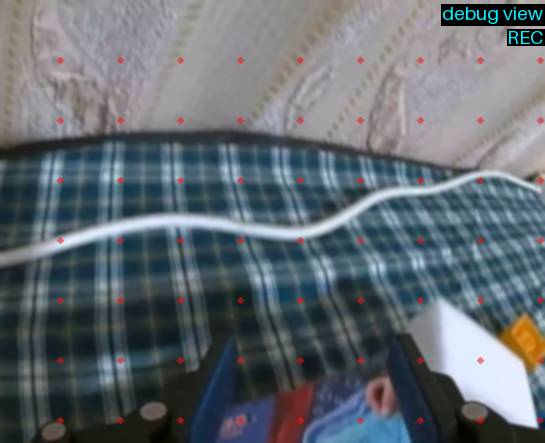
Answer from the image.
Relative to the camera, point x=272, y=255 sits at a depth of 19.4 cm.
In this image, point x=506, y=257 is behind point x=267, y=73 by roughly 6.2 cm.
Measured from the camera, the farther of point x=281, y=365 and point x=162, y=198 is point x=162, y=198.
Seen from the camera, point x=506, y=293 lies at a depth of 23.7 cm.
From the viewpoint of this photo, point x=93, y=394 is 11.8 cm away.
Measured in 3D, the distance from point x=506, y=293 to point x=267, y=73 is 24.5 cm.
